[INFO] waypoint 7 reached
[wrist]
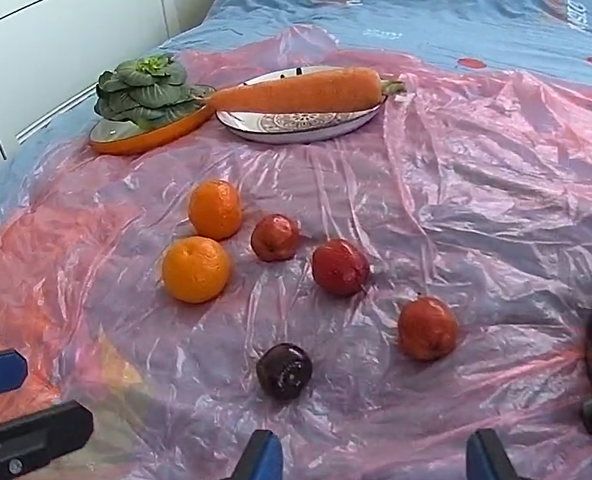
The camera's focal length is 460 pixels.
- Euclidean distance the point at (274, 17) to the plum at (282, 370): 95.8 centimetres
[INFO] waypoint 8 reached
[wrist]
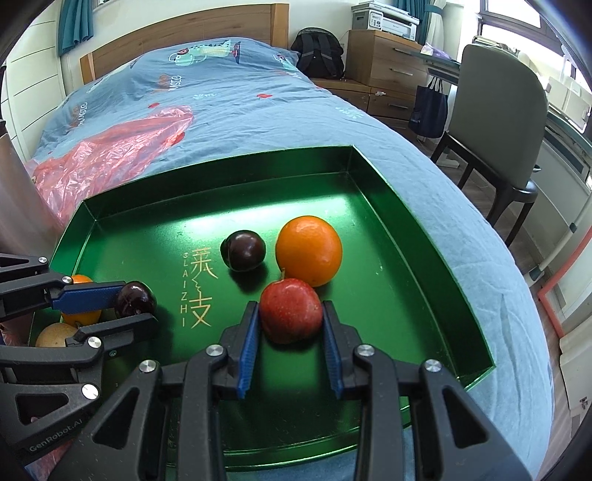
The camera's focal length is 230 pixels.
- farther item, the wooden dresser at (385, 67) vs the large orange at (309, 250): The wooden dresser
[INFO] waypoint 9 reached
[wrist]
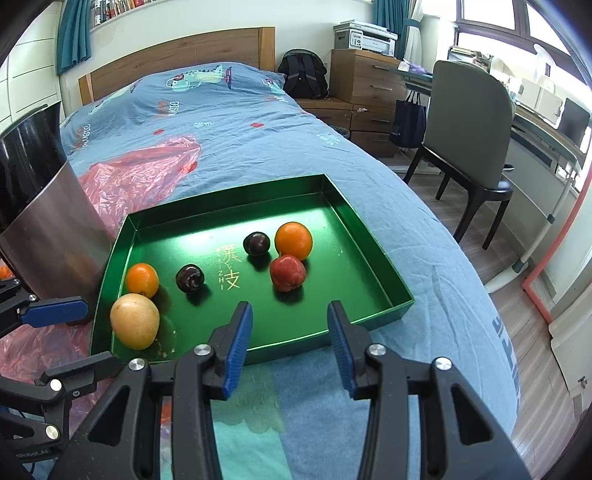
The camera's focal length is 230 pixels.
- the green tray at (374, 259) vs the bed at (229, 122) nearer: The green tray
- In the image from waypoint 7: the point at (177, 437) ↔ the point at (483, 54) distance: 64.9 centimetres
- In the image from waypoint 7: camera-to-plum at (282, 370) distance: 23.1 centimetres
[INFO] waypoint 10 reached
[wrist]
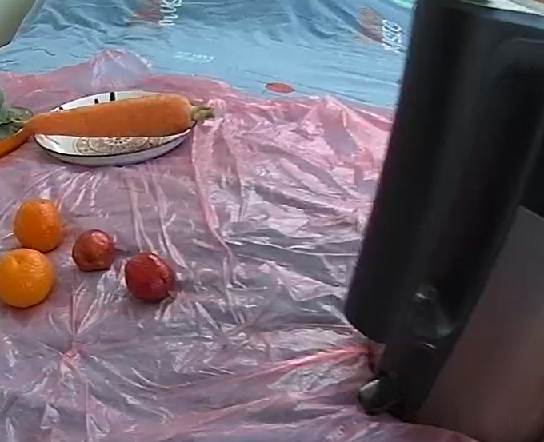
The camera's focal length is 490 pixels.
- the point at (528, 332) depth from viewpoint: 21.0 centimetres
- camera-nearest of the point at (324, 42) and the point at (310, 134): The point at (310, 134)
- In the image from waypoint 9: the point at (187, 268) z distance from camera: 20.6 centimetres
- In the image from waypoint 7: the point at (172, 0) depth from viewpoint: 135.4 centimetres
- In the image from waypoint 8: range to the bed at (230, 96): 48.7 centimetres
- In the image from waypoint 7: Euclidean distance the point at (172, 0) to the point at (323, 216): 136.7 centimetres
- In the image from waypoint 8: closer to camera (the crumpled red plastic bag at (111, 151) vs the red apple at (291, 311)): The red apple
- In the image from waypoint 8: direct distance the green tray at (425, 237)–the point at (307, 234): 7.8 centimetres
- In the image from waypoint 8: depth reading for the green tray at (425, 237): 12.7 centimetres
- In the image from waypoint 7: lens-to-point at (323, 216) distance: 32.9 centimetres
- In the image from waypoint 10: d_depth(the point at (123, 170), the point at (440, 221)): 30.5 centimetres
